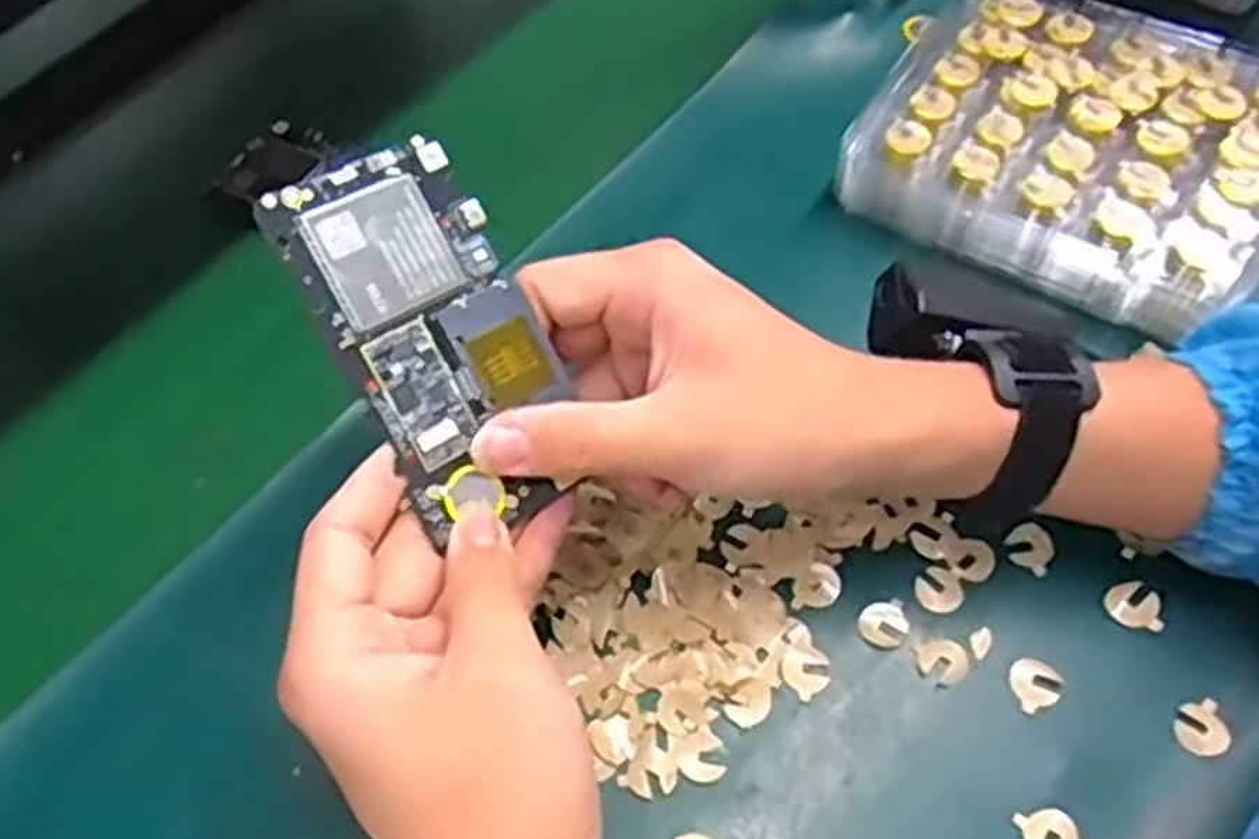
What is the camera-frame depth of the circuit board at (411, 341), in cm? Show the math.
Opposite edges: (318, 154), (521, 526)
True span across the line of sight ≈ 13.6 cm
Apparent span = √((521 − 318)² + (526 − 154)²) = 424 px
Focal length ≈ 1060 px
Depth = focal length × true span ÷ apparent span = 1060 × 13.6 ÷ 424 = 34.0 cm
